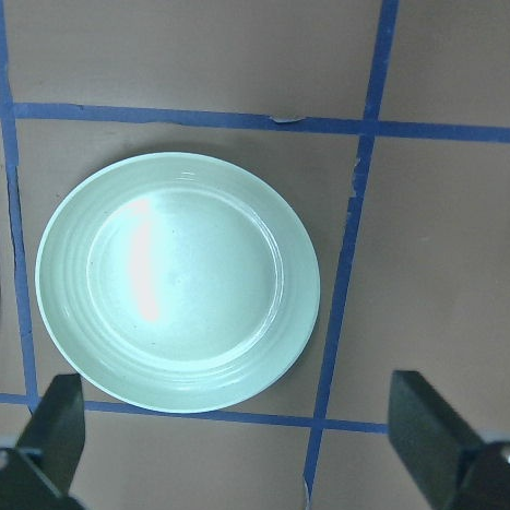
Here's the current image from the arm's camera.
(1) Suppose someone pokes the plate at (176, 270) so it slides left in the picture; does it go away from the centre or toward the centre of the frame?
Solution: away from the centre
(2) For someone facing the lens head-on, which arm, left or right, would have to reach across their body to touch the plate at (176, 270)?
Solution: left
